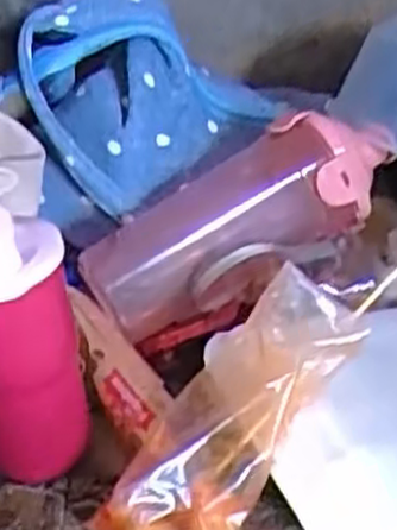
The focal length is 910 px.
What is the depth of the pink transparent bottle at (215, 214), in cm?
60.5
